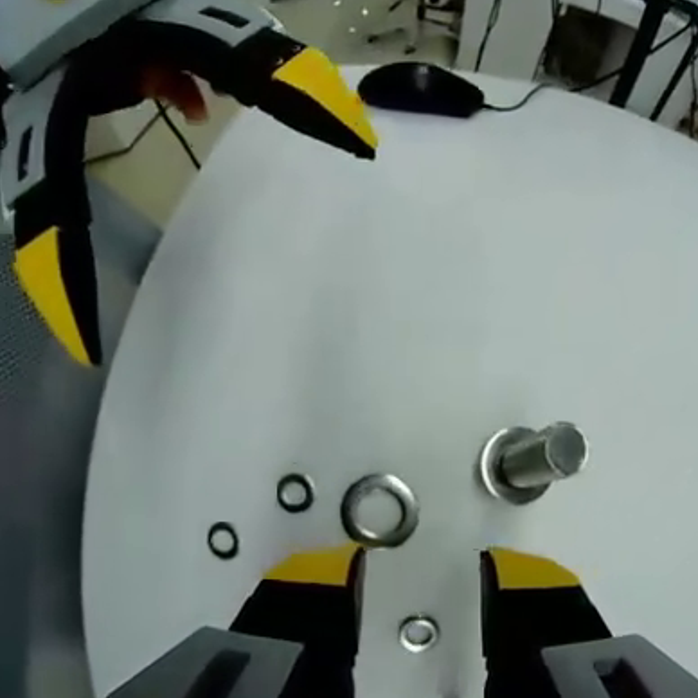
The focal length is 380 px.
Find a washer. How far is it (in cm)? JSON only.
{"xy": [389, 484], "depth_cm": 17.3}
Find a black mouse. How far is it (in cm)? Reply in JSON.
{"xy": [421, 89], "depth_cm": 24.9}
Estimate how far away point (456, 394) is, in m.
0.188
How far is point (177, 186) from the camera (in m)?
1.207
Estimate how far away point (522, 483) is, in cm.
14.8
